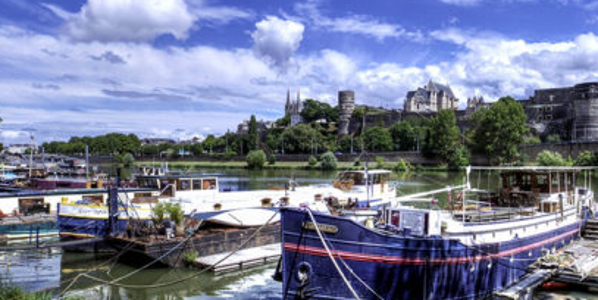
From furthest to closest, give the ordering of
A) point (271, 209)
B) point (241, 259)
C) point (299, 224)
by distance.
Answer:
point (271, 209) → point (241, 259) → point (299, 224)

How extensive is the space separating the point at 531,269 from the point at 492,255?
8.15ft

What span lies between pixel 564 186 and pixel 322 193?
1245 centimetres

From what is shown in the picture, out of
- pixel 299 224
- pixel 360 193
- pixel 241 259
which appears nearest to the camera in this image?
pixel 299 224

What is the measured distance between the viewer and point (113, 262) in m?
17.9

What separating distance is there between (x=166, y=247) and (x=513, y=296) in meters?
11.4

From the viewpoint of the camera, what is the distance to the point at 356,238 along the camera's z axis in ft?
37.9

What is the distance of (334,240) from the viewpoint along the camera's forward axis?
37.8 feet

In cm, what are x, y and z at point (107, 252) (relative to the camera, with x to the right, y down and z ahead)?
(-769, 410, 1958)

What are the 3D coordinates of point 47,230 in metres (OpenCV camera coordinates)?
(-12.09, 3.83, 23.42)

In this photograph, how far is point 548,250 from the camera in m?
17.6

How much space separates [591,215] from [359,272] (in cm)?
1789

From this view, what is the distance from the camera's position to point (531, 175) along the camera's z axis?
64.9 feet

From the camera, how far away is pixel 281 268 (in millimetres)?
12474

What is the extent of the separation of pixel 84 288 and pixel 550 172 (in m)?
17.8

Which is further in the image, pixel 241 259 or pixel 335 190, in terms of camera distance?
pixel 335 190

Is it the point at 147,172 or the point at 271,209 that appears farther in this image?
the point at 147,172

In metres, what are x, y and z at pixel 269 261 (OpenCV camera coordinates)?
(-1.10, 4.23, 18.35)

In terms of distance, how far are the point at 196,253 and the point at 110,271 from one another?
10.1 ft

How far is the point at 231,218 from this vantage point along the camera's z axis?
2152 centimetres

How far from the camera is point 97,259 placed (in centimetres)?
1935

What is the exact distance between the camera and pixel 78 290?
15445 mm

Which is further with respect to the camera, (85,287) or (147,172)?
(147,172)
